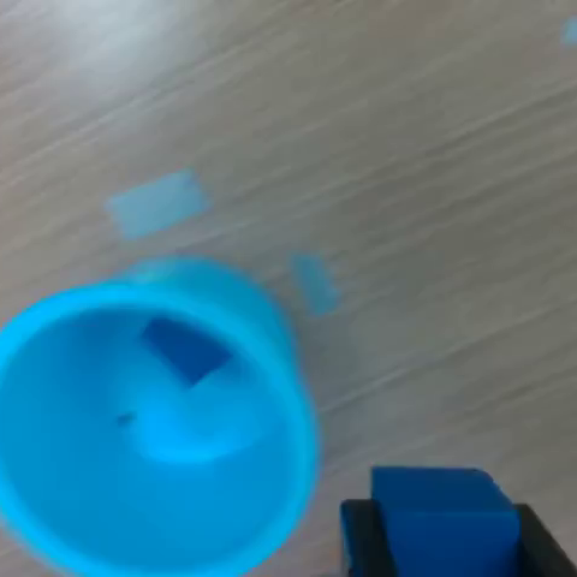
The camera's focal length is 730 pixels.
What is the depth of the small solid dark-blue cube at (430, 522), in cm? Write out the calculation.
Actual size ≈ 2.5 cm
Opposite edges: (384, 522), (517, 522)
Size in pixels = 517 − 384 = 133 px
Distance from the camera = focal length × actual size / size in pixels = 730 × 2.5 / 133 = 13.7 cm
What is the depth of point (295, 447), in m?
0.206
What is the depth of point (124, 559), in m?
0.230
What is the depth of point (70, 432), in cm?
25.5
